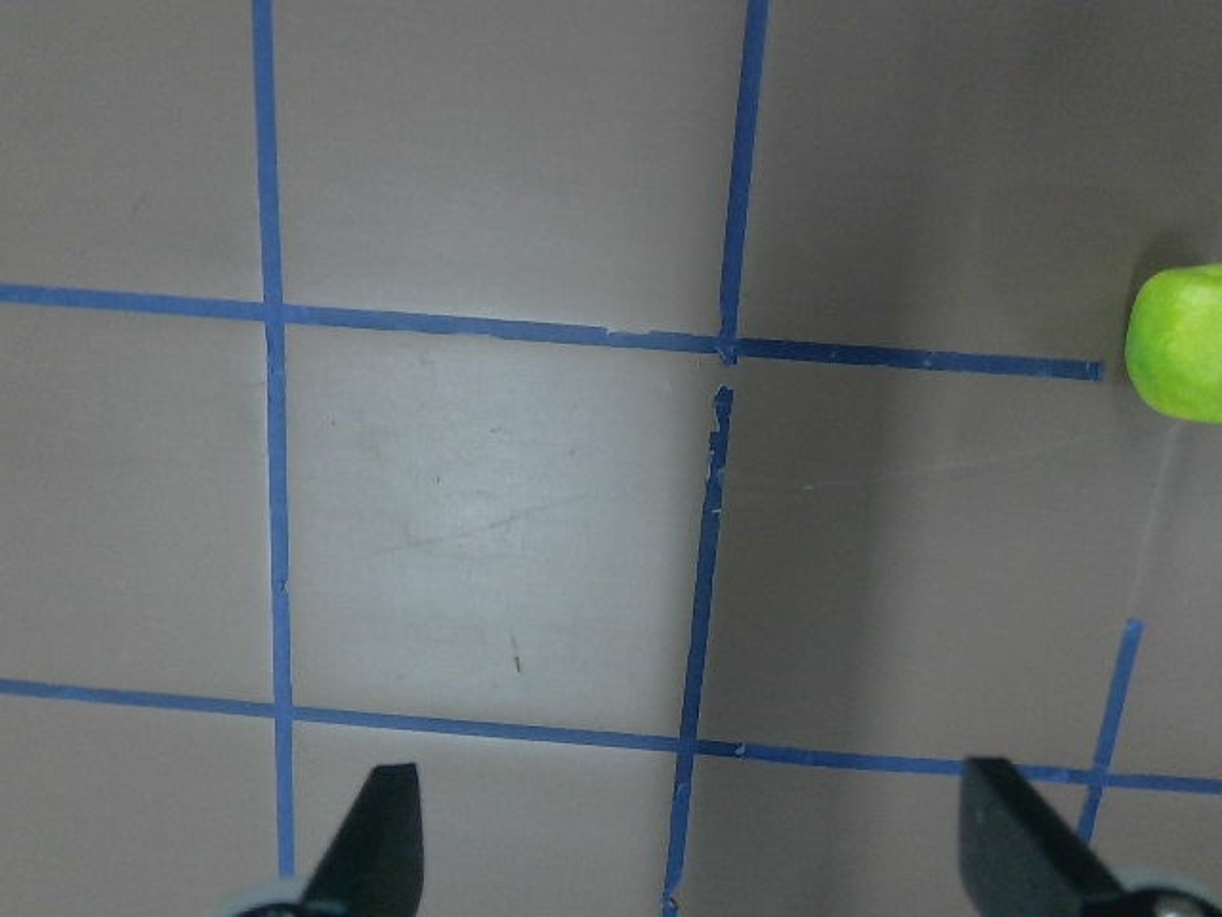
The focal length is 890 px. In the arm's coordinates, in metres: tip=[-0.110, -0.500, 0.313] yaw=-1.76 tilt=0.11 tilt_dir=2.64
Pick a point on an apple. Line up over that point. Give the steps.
Apple: pixel (1173, 344)
Where the gripper would land: (663, 441)
Offset right in the image ~ 0.230 m
Offset up in the image ~ 0.052 m
Image right, in the arm's axes = (cos(yaw), sin(yaw)) = (cos(-1.76), sin(-1.76)) = (-0.188, -0.982)
Image up, in the arm's axes = (-sin(yaw), cos(yaw)) = (0.982, -0.188)
Move = offset right * image right + offset up * image up = 0.230 * (-0.188, -0.982) + 0.052 * (0.982, -0.188) = (0.008, -0.236) m
New position = tip + move = (-0.110, -0.500) + (0.008, -0.236) = (-0.102, -0.736) m
Length of the move = sqrt(0.008**2 + (-0.236)**2) = 0.236 m
Lined up before the move (within 0.02 m)? 0.236 >= 0.02, so no
